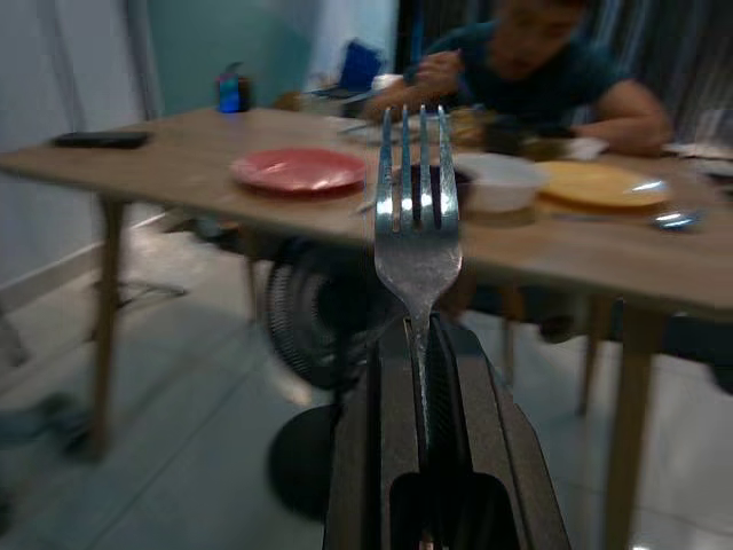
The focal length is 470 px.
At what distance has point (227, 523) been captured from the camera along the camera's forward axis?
0.881m

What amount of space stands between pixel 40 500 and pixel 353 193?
0.874 m

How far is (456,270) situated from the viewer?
116mm

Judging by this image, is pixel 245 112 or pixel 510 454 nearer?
pixel 510 454

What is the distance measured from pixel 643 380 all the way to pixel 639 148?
54.5cm

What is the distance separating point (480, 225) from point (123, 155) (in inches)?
23.63

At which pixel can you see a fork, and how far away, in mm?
(417,219), 128 mm

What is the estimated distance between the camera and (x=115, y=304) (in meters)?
0.861

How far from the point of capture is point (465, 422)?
7.2cm

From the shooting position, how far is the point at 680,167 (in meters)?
0.847

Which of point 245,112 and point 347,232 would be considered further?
point 245,112

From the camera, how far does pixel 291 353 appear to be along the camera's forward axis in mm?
859

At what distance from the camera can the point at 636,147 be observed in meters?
0.917

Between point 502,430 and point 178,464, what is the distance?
1.085m

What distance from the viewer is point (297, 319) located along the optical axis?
86.2cm

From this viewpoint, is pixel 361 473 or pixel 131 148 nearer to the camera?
pixel 361 473

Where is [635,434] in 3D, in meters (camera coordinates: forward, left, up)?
(0.602, -0.352, -0.216)

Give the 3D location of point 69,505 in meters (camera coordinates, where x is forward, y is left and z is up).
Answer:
(0.896, 0.576, -0.459)
